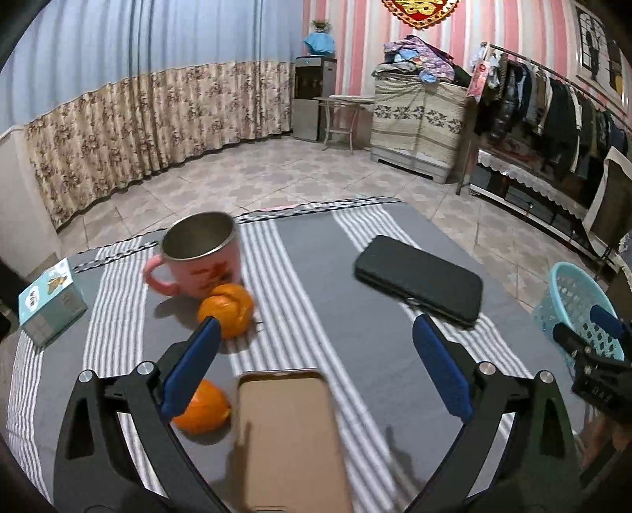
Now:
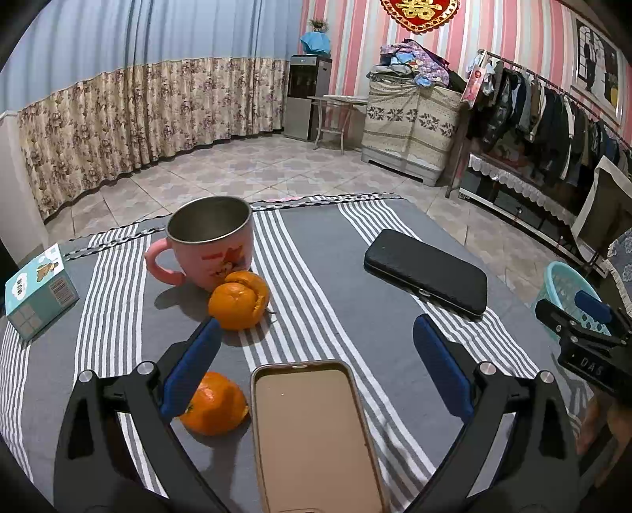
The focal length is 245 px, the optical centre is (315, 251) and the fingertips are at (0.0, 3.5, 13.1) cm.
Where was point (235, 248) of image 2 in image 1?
[221, 262]
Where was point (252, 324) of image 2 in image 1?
[239, 333]
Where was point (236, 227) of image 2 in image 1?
[220, 244]
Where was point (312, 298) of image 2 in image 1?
[300, 307]
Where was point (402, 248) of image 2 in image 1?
[394, 255]
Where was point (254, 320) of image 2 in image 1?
[240, 330]
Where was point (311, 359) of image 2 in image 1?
[293, 367]
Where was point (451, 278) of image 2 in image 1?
[442, 286]
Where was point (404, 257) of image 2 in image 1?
[394, 265]
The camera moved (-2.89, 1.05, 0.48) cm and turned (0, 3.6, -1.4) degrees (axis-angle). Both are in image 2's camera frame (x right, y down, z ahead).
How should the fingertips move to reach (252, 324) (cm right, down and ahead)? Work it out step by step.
Match in image 1: (239, 333)
Lens distortion: too large to triangulate
Depth by eye: about 18.1 cm
Right of the camera: about -4.9 cm
Down from the camera: about 5.8 cm
Offset = (right, down, depth) - fingertips = (-4.9, 5.8, 18.1) - (0.0, 3.5, 13.1) = (-4.9, 2.3, 5.0) cm
Between the fingers? no
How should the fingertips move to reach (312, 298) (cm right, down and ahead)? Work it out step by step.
Match in image 1: (300, 307)
Lens distortion: small
Without the rotation = (300, 307) rotated by (0, -3.6, 1.4) degrees = (283, 307)
Disparity in x = 283 - 312 = -29 px
Pixels from centre = 283 - 315 = -32 px
Depth = (focal length * move right - pixels from centre * move ahead) / disparity = (245 * (-2.89) - (-32) * 0.48) / (-29) = (-708.05 - (-15.36)) / (-29) = -692.69 / (-29) = 23.9 cm
Right of the camera = (x - centre x) * depth / focal length = (312 - 315) * 23.9 / 245 = -0.3 cm
Down from the camera = (y - centre y) * depth / focal length = (298 - 251) * 23.9 / 245 = 4.6 cm
Offset = (right, down, depth) - fingertips = (-0.3, 4.6, 23.9) - (0.0, 3.5, 13.1) = (-0.3, 1.1, 10.8) cm
Between the fingers? no
